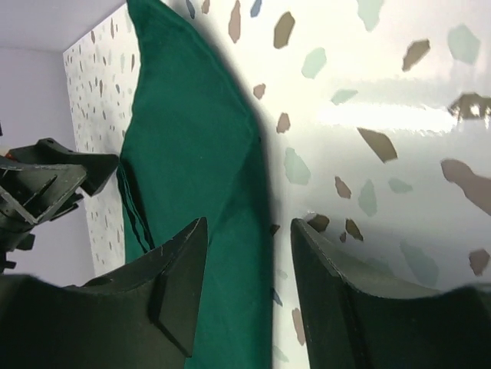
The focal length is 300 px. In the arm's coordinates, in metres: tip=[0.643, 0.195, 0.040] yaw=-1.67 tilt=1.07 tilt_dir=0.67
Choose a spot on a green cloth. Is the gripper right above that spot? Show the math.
Green cloth: at (192, 165)
Going straight down, the gripper lands at: (280, 218)
Offset right in the image ~ -0.089 m
Offset up in the image ~ 0.020 m
Image right, in the arm's axes = (cos(yaw), sin(yaw)) = (cos(-1.67), sin(-1.67)) = (-0.099, -0.995)
Image up, in the arm's axes = (-sin(yaw), cos(yaw)) = (0.995, -0.099)
Move = offset right * image right + offset up * image up = -0.089 * (-0.099, -0.995) + 0.020 * (0.995, -0.099) = (0.029, 0.087) m
Goal = tip + move = (0.643, 0.195) + (0.029, 0.087) = (0.672, 0.282) m
Distance to move = sqrt(0.029**2 + 0.087**2) = 0.092 m
Lined up (within 0.02 m)? 0.092 >= 0.02, so no
